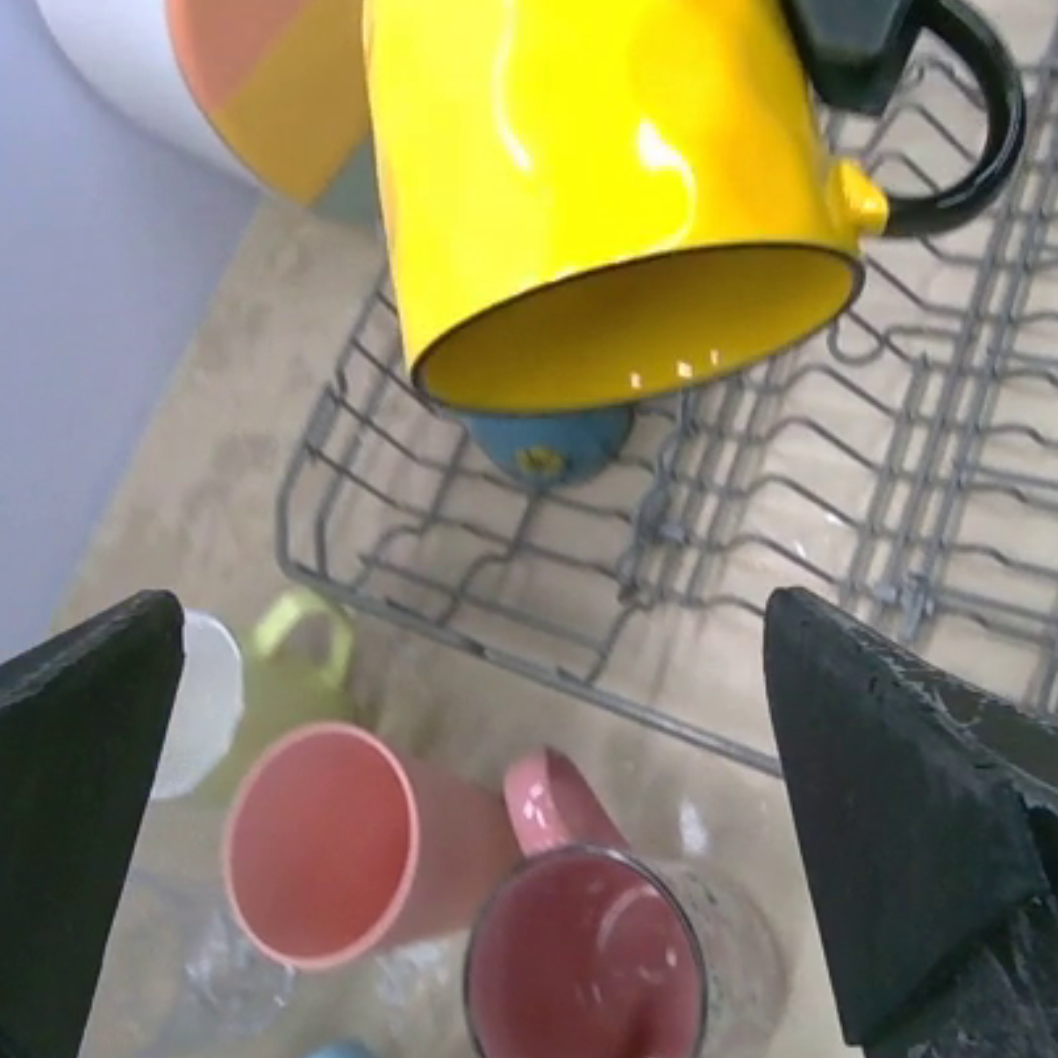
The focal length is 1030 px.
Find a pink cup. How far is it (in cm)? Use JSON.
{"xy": [359, 848], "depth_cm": 45.8}
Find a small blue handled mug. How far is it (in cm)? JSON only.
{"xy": [546, 451], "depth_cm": 51.4}
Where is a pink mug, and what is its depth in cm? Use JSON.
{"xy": [614, 959], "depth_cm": 42.7}
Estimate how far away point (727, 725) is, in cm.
46.3
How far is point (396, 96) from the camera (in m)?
0.185
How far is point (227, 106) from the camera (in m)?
0.519
